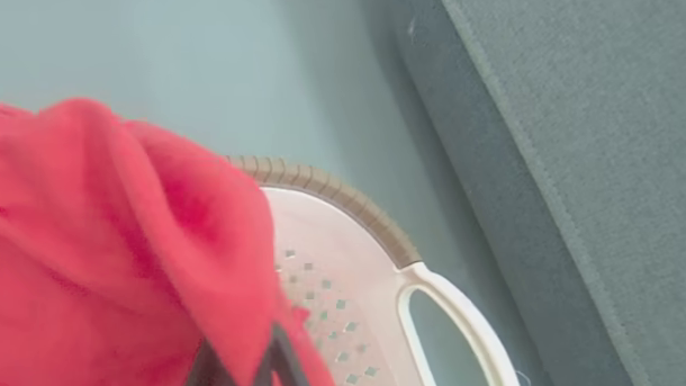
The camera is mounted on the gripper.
Input: Find the distance between the spot at pixel (469, 60) and the camera. A rough figure will do.
Output: 451 mm
Input: What's the range from the camera to the spot at pixel (447, 245)? A rough figure will do.
Output: 506 mm
Input: Tell which is farther away: the spot at pixel (190, 83) or the spot at pixel (588, 17).
Output: The spot at pixel (190, 83)
Input: Measured from the camera, is the spot at pixel (664, 383) farther than the spot at pixel (210, 59)?
Output: No
Input: Length of the straight line joining the spot at pixel (447, 245) and the spot at pixel (588, 17)? A rough figure will do.
Output: 205 mm
Input: In this picture, how far from the camera is the spot at pixel (343, 96)? A rough figure will do.
Output: 540 mm
